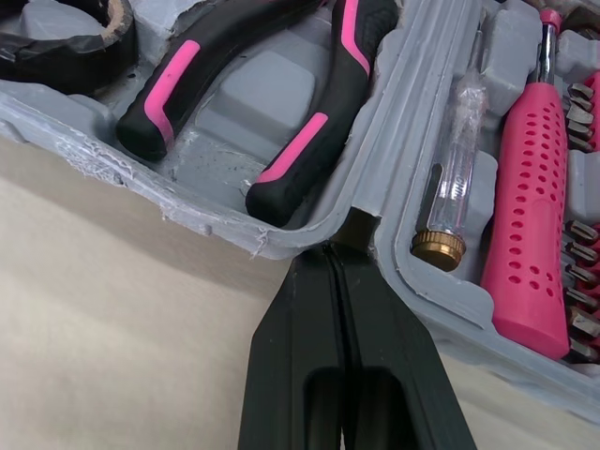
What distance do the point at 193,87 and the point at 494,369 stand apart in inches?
4.11

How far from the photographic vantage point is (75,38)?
8.6 cm

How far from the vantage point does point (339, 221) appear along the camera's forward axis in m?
0.081

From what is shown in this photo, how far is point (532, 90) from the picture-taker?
0.130 m

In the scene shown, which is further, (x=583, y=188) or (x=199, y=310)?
(x=583, y=188)

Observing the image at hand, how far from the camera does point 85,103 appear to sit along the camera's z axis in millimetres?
85

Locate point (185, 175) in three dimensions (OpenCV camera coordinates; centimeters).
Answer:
(-3.1, -1.4, 9.9)

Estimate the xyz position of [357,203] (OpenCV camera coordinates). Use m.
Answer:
(0.013, -0.005, 0.085)

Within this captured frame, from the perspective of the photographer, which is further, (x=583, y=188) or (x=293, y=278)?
(x=583, y=188)

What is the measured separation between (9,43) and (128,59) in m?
0.027

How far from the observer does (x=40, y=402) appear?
0.079m

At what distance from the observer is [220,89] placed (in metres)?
0.104

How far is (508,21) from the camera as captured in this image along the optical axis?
0.141 m

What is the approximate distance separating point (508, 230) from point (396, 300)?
5.5cm

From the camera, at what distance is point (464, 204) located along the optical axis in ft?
0.326

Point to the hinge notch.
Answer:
(356,230)

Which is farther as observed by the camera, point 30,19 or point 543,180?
point 543,180

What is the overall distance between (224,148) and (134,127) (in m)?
0.025
